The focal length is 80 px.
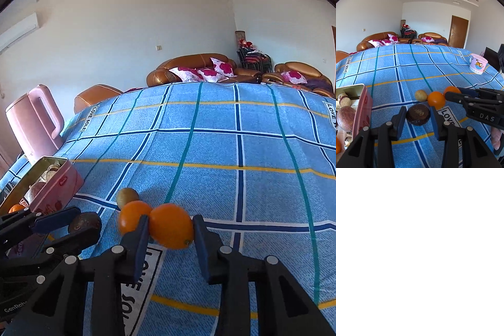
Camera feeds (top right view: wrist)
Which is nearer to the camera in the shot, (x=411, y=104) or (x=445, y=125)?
(x=445, y=125)

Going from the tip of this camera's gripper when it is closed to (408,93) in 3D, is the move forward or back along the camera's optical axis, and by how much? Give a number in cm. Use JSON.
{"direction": "forward", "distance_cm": 6.0}

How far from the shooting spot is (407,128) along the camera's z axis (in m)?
0.123

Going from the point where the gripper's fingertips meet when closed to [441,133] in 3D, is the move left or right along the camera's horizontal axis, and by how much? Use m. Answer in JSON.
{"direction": "right", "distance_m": 0.026}

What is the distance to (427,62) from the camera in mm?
320

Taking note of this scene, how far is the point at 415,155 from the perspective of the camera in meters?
0.085

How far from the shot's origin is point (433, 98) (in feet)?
0.496

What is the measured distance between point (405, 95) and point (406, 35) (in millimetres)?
3924

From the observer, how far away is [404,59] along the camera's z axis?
0.303 m

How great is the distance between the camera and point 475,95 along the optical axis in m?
0.136

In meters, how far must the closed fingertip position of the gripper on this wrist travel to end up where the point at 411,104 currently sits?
0.040

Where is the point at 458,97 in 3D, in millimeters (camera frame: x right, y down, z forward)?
(68, 22, 125)

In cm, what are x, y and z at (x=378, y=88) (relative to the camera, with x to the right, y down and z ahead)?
(-11.3, 1.1, 19.1)

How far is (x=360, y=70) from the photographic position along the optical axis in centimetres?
23.9

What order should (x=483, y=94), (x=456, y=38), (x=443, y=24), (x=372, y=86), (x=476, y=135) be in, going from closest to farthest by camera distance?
(x=476, y=135), (x=483, y=94), (x=372, y=86), (x=443, y=24), (x=456, y=38)

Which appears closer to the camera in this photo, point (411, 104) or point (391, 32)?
point (411, 104)

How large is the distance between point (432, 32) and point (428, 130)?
406.7cm

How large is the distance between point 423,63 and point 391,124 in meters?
0.270

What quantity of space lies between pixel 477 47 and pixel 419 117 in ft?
11.987

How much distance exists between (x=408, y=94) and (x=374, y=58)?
233 mm

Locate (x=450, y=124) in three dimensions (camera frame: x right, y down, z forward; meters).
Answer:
(0.034, 0.043, 0.074)

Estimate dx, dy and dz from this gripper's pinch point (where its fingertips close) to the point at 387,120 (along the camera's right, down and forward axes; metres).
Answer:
(-0.058, 0.027, 0.001)

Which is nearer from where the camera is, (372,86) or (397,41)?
(372,86)

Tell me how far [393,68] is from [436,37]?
3678 mm

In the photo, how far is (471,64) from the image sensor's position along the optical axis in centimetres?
35.0

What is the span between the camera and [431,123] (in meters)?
0.134

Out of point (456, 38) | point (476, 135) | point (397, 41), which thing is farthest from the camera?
point (456, 38)
